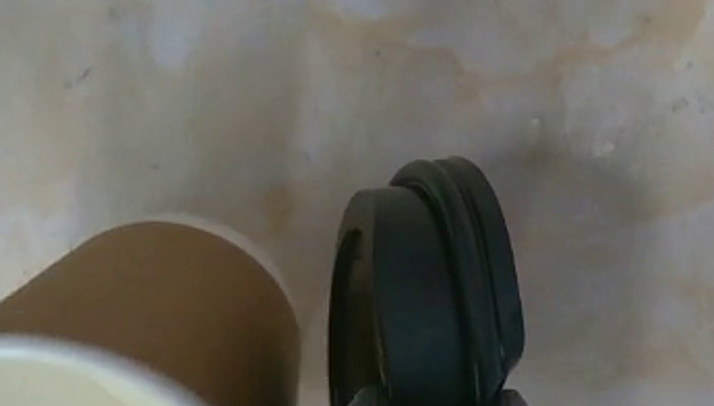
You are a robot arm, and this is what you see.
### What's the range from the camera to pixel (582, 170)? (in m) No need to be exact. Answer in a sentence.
From the lens, pixel (582, 170) is about 0.21 m away.

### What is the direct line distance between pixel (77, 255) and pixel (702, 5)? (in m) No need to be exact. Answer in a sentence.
The distance of pixel (77, 255) from pixel (702, 5) is about 0.15 m.

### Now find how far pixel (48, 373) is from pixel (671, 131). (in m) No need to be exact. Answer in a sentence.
The 3D distance between pixel (671, 131) and pixel (48, 373) comes to 0.14 m.

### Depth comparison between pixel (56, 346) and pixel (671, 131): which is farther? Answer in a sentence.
Of pixel (56, 346) and pixel (671, 131), the one farther from the camera is pixel (671, 131).

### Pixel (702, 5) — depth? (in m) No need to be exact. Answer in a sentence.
The picture puts pixel (702, 5) at a depth of 0.20 m.

